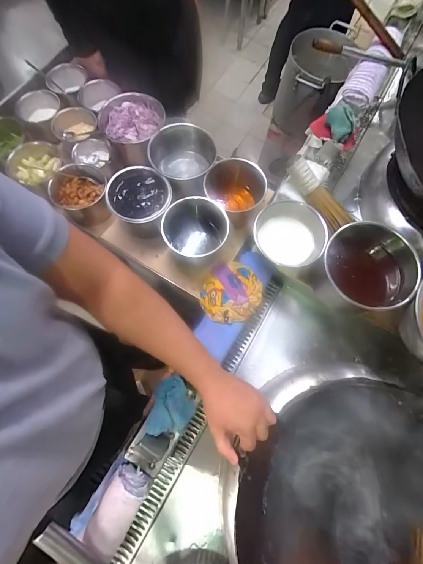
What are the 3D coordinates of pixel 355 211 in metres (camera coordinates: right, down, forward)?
(0.456, -0.223, 0.863)

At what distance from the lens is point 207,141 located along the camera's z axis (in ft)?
2.439

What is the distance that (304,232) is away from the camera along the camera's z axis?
67.8 centimetres

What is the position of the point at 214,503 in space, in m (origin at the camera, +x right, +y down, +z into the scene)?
(0.009, 0.594, 0.733)

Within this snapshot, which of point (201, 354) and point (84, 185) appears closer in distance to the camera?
point (201, 354)

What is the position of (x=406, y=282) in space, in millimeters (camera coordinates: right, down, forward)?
(412, 0, 576)

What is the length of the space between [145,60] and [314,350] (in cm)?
111.7

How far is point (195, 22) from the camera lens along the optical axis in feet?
2.309

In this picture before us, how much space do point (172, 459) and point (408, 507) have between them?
0.464m

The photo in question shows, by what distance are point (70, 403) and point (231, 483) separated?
0.417 metres

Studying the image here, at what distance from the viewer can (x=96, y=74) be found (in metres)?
0.800

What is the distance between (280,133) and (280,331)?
118.3 centimetres

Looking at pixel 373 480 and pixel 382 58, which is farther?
pixel 382 58

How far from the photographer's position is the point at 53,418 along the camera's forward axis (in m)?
0.258

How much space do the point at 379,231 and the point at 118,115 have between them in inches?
27.75

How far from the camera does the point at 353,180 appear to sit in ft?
2.983

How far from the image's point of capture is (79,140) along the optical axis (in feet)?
2.491

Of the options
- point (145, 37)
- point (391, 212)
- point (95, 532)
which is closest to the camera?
point (95, 532)

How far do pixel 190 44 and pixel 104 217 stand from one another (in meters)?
0.539

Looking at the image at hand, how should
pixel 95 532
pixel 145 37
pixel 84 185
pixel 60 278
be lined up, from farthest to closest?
1. pixel 145 37
2. pixel 84 185
3. pixel 95 532
4. pixel 60 278

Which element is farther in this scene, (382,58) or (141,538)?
(382,58)

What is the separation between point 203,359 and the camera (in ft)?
1.334

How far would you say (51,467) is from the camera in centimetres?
24.7
